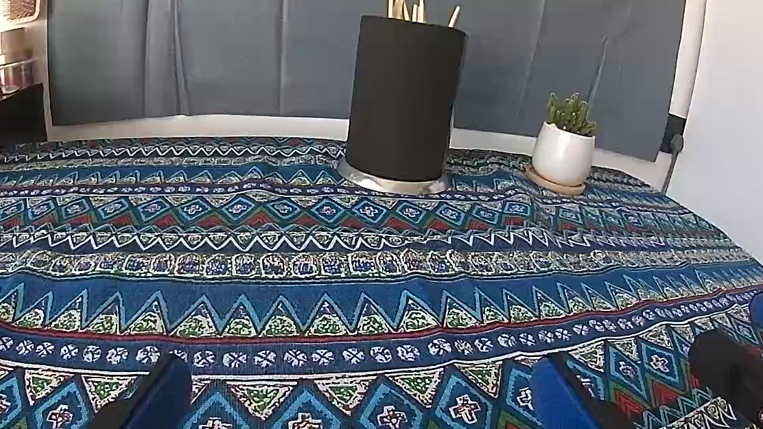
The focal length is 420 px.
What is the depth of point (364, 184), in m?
0.41
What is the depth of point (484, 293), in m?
0.27
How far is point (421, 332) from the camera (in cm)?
22.6
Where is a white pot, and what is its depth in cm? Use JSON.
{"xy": [560, 155], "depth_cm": 46.6}
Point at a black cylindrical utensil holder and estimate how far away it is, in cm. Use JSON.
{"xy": [407, 65], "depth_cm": 35.5}
